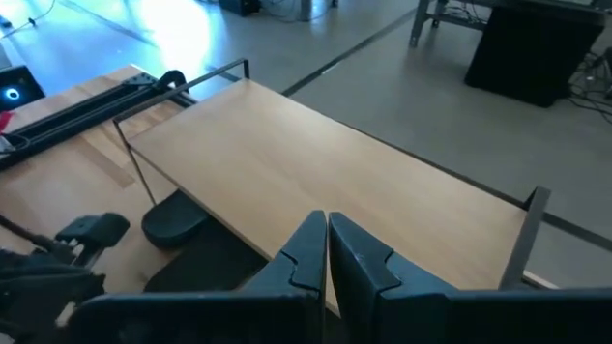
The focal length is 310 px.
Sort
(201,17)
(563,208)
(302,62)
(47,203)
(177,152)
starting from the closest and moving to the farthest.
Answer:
(177,152), (47,203), (563,208), (302,62), (201,17)

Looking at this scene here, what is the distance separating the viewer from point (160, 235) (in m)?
0.417

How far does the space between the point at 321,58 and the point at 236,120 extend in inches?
95.91

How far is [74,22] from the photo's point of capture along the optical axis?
3.140 metres

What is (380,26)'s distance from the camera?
3161 mm

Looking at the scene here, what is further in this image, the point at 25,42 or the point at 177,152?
the point at 25,42

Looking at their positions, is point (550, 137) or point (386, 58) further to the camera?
point (386, 58)

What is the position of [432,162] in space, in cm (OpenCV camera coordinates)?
(72.9, -5.3, 180.8)

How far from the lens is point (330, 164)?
34.9 centimetres

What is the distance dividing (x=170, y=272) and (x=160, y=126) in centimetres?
18.3

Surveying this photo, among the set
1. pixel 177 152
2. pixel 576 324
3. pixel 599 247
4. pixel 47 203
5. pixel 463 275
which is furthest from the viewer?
pixel 599 247

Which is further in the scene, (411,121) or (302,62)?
(302,62)

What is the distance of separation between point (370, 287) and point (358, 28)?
3.429m

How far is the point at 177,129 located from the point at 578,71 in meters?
3.032

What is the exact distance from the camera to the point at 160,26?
3101 mm

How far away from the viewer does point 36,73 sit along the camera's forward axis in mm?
2384

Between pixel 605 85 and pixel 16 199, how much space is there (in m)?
3.252

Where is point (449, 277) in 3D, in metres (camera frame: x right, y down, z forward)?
(0.118, 0.087, 0.259)

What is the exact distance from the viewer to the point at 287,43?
112.02 inches

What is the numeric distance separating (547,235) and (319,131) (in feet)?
5.226

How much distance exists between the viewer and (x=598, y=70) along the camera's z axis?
92.00 inches

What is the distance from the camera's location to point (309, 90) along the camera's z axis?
7.595 ft

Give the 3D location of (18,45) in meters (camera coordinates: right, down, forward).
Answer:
(-2.552, -1.121, 2.745)
